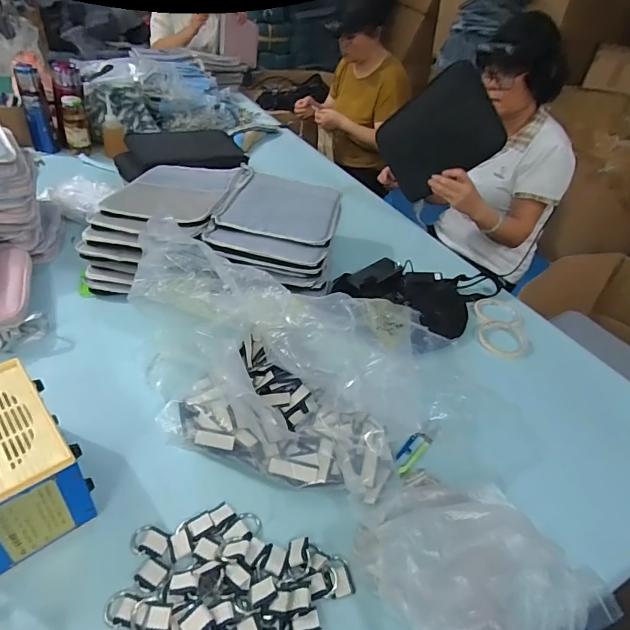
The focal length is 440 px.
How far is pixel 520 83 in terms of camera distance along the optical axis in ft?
3.797

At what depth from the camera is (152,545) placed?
0.489m

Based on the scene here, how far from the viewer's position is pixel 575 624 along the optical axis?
44.6 centimetres

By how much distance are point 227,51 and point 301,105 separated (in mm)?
792

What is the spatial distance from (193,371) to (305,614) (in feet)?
1.209

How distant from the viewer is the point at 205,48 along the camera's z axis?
234.2cm

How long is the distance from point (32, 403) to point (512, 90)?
129.5cm

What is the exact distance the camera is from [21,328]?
69.8cm

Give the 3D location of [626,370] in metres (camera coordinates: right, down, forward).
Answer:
(0.777, 0.139, 1.088)

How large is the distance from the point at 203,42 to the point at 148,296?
2238mm

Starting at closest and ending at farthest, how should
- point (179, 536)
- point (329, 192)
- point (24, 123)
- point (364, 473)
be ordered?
point (179, 536), point (364, 473), point (329, 192), point (24, 123)

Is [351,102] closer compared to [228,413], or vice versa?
[228,413]

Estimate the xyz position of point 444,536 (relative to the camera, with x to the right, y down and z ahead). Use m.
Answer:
(0.126, 0.216, 0.425)

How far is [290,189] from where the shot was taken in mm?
932

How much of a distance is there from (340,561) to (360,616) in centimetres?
5.4

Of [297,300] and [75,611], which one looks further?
[297,300]

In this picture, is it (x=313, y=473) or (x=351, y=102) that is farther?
(x=351, y=102)

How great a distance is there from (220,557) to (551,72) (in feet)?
4.468

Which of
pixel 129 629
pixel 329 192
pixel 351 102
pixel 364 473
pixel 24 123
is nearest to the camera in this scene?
pixel 129 629

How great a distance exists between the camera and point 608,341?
42.67 inches

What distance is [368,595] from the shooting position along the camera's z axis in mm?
471

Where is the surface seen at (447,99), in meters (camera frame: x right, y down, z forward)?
(0.309, -0.500, 1.013)

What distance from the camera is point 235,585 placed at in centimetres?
45.7
